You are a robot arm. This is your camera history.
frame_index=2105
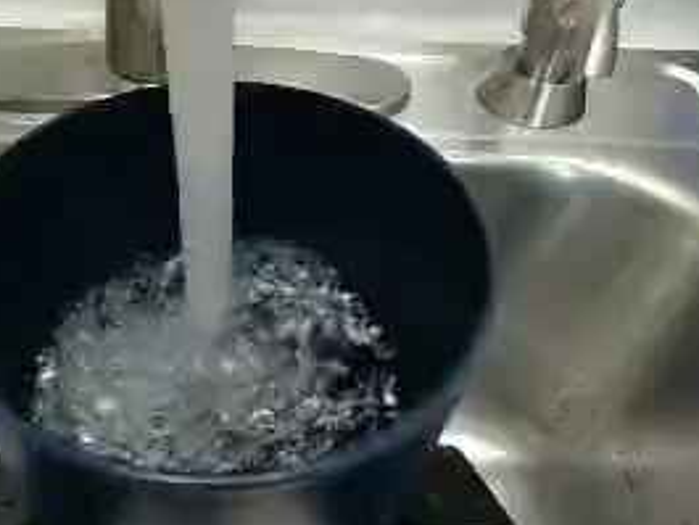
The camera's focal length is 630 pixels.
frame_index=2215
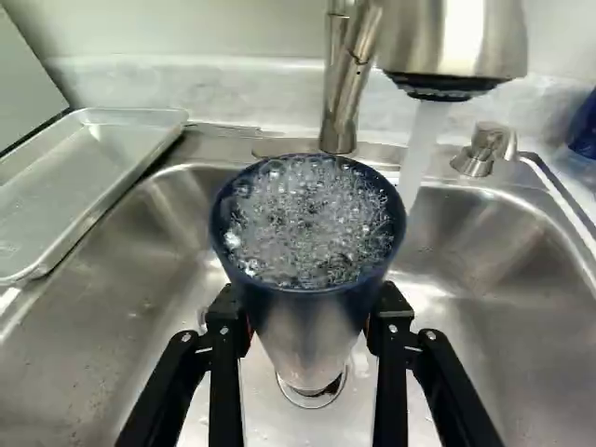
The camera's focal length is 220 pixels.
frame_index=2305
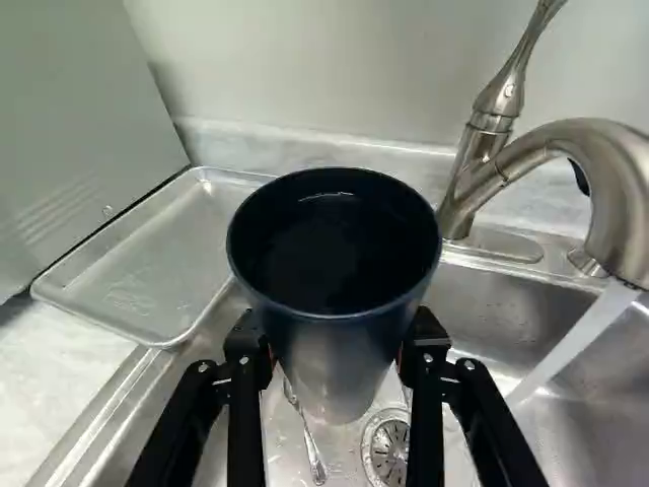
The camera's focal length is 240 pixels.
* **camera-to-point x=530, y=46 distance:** 18.3 centimeters
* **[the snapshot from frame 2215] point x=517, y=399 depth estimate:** 26.1 centimeters
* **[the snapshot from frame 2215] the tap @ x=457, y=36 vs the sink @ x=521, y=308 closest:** the tap
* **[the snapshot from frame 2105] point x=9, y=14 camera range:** 35.2 centimeters
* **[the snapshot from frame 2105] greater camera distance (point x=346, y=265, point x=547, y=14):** point x=547, y=14
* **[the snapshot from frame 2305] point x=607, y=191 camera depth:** 11.4 centimeters
